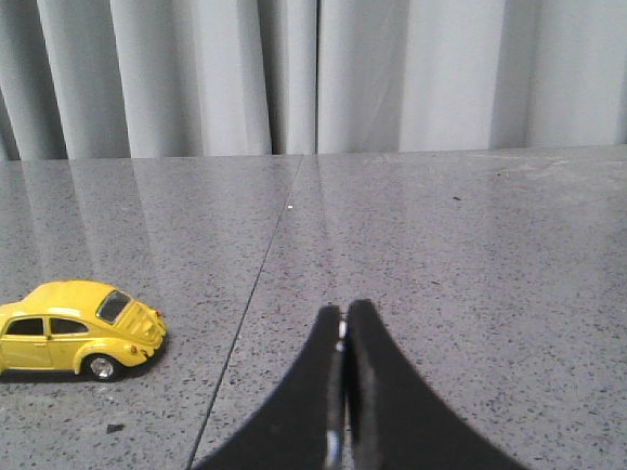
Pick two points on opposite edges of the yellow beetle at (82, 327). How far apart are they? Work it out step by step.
Physical size: about 4.8 cm
Endpoints: (82, 281), (82, 370)
Size in the image = 370 - 281 = 89 px
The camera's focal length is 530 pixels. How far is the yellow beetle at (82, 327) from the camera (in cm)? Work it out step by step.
Depth = focal length * physical size / size in the image = 530 * 4.8 / 89 = 28.6 cm
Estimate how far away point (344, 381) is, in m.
0.087
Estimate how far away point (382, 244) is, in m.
0.426
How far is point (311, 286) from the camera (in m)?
0.365
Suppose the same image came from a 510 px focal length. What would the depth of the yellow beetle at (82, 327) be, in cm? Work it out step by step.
Depth = focal length * physical size / size in the image = 510 * 4.8 / 89 = 27.5 cm
